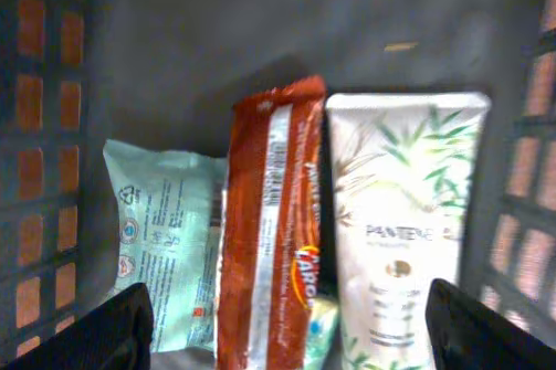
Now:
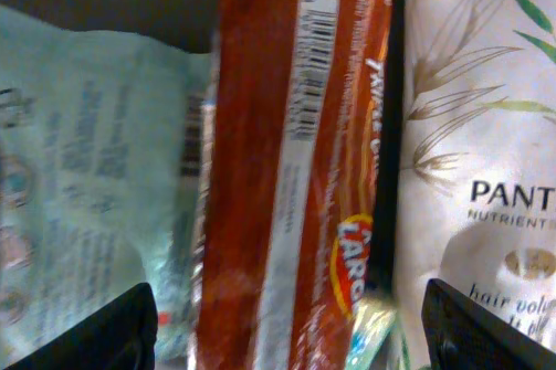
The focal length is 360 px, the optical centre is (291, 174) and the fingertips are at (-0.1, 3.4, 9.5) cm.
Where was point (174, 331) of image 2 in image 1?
[205, 321]
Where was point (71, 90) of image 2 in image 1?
[157, 184]
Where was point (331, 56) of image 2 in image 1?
[285, 163]
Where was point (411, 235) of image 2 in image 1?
[341, 257]
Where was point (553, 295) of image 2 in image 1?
[412, 287]
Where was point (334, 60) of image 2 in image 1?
[287, 165]
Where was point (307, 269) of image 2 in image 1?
[277, 275]
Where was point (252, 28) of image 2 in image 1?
[246, 151]
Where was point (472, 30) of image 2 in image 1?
[360, 145]
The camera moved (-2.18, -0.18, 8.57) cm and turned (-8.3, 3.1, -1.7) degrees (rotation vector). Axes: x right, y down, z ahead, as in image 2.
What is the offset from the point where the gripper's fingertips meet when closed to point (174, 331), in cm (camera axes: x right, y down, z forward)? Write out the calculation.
In image 1: (205, 321)
Lens distortion: small
Corrected for the turn = (205, 321) rotated by (8.3, -3.1, 1.7) degrees = (185, 262)
Disparity in y = 262 - 331 = -69 px
Pixels from centre = 262 - 174 = 88 px
Depth = (focal length * move down - pixels from centre * move ahead) / disparity = (360 * (-0.18) - 88 * 8.57) / (-69) = (-64.8 - 754.16) / (-69) = -818.96 / (-69) = 11.9 cm
Right of the camera = (x - centre x) * depth / focal length = (174 - 291) * 11.9 / 360 = -3.9 cm
Down from the camera = (y - centre y) * depth / focal length = (331 - 174) * 11.9 / 360 = 5.2 cm
From the fingertips = (right, down, depth) - fingertips = (-3.9, 5.2, 11.9) - (-0.1, 3.4, 9.5) = (-3.8, 1.8, 2.4) cm
Is that point where the fingertips would close? no
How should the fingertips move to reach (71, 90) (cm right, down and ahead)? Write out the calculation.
In image 1: (157, 184)
Lens distortion: small
Corrected for the turn = (157, 184) rotated by (8.3, -3.1, 1.7) degrees = (134, 127)
Disparity in x = 134 - 71 = 63 px
Pixels from centre = 134 - 291 = -157 px
Depth = (focal length * move right - pixels from centre * move ahead) / disparity = (360 * (-2.18) - (-157) * 8.57) / 63 = (-784.8 - (-1345.49)) / 63 = 560.69 / 63 = 8.9 cm
Right of the camera = (x - centre x) * depth / focal length = (71 - 291) * 8.9 / 360 = -5.4 cm
Down from the camera = (y - centre y) * depth / focal length = (90 - 174) * 8.9 / 360 = -2.1 cm
From the fingertips = (right, down, depth) - fingertips = (-5.4, -2.1, 8.9) - (-0.1, 3.4, 9.5) = (-5.3, -5.5, -0.6) cm
Is that point where the fingertips would close? no
